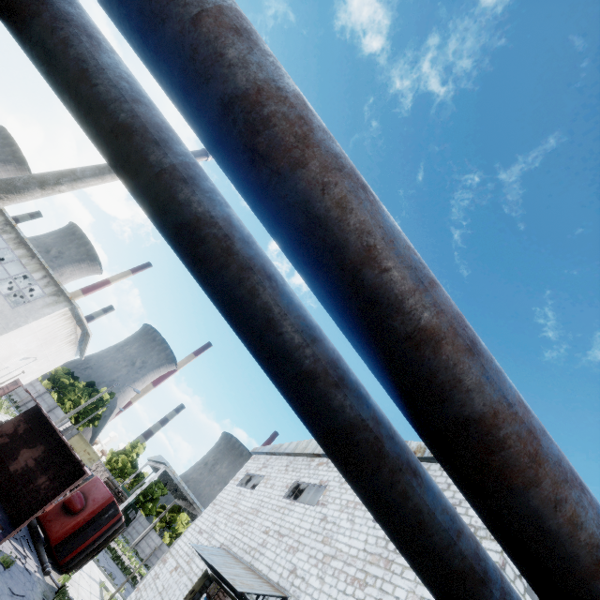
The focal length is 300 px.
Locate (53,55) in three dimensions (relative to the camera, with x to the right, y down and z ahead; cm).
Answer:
(-175, -174, 213)

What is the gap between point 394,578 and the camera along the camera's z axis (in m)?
8.30

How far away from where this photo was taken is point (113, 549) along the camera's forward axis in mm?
29766

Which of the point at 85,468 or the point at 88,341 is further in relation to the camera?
the point at 88,341

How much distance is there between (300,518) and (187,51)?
15786mm

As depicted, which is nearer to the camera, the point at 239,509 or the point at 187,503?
the point at 239,509

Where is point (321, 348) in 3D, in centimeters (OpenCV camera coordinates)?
(16, 37, 227)

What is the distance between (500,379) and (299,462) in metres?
18.3

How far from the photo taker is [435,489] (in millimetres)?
2383

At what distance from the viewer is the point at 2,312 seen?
20266 millimetres

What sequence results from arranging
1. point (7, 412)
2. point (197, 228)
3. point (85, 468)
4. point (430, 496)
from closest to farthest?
point (197, 228) → point (430, 496) → point (85, 468) → point (7, 412)

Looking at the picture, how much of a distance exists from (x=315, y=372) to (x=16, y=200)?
18.2ft

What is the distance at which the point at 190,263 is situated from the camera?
2.25m

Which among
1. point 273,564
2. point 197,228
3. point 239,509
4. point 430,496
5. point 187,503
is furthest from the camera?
point 187,503

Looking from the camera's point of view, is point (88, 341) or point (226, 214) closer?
point (226, 214)

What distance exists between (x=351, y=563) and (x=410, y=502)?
1011 cm

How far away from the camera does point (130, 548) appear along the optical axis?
39.8 m

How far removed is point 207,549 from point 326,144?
57.3ft

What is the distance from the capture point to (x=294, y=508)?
13.9 metres

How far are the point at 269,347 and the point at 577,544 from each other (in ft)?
6.30

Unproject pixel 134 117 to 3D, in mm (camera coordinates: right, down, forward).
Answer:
(-1194, -1315, 2164)

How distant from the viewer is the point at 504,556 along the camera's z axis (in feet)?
23.9

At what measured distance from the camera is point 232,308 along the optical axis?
7.26ft
